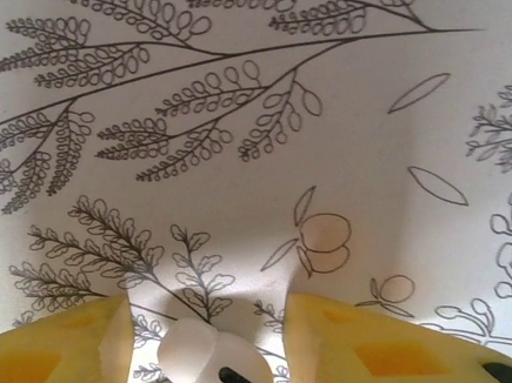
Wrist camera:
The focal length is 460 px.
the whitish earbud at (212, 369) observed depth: 83 millimetres
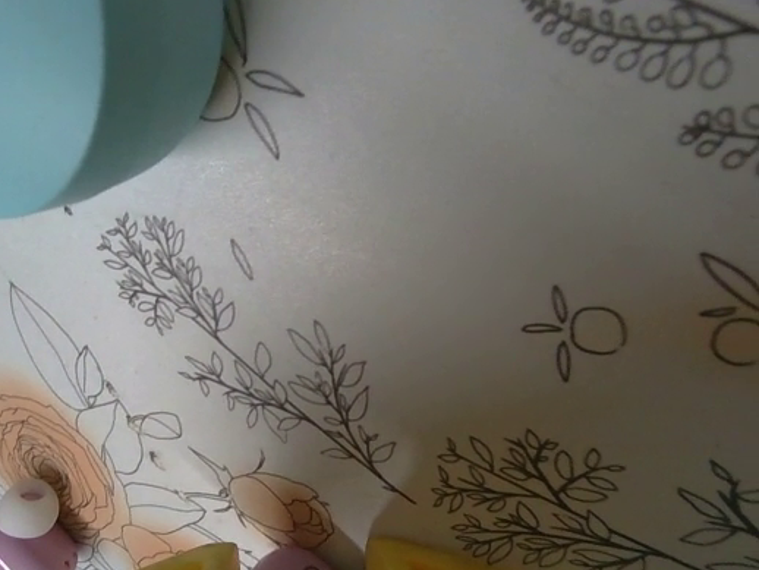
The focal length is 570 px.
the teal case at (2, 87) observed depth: 50 millimetres
